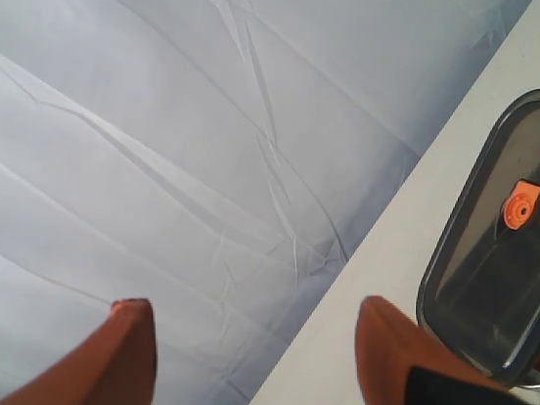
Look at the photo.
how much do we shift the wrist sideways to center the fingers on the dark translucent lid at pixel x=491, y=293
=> right by 19.0 cm
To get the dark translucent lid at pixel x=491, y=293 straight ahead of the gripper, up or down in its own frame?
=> down
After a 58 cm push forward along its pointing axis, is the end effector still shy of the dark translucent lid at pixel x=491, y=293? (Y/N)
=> N
